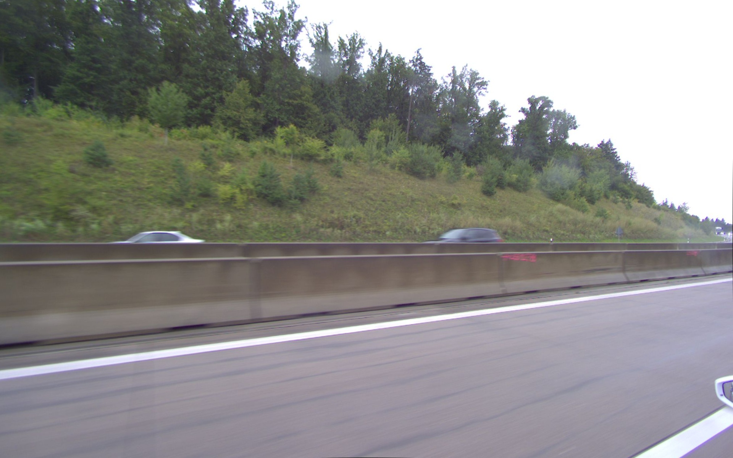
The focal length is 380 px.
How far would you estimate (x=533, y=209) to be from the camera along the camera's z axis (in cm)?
5521

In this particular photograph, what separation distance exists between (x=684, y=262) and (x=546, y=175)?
5639cm

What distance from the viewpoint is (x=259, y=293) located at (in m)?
6.31

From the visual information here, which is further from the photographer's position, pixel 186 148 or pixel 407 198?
pixel 407 198

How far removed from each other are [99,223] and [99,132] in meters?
9.47

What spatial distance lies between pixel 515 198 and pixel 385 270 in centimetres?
5397

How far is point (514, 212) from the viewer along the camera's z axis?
168ft

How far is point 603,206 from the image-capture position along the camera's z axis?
64413 millimetres

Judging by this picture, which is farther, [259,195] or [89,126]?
[89,126]

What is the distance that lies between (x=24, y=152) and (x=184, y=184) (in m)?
11.5

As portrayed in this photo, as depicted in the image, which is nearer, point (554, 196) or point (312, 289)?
point (312, 289)

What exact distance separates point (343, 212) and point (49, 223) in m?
20.9

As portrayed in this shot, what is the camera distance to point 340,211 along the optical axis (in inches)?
1385

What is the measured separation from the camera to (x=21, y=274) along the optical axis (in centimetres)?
484

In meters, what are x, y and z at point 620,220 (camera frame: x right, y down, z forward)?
(43.66, -1.82, 65.45)

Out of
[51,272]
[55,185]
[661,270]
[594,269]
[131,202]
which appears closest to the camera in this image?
[51,272]

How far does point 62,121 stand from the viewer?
33.1 m

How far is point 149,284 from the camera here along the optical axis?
551 cm

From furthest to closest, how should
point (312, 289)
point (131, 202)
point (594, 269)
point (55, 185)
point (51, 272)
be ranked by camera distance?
1. point (131, 202)
2. point (55, 185)
3. point (594, 269)
4. point (312, 289)
5. point (51, 272)

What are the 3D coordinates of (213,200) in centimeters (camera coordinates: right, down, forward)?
(-1253, -244, 3021)

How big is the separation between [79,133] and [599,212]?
235ft

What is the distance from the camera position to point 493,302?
26.1 ft

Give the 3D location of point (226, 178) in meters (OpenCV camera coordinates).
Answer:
(-12.71, -4.60, 33.40)
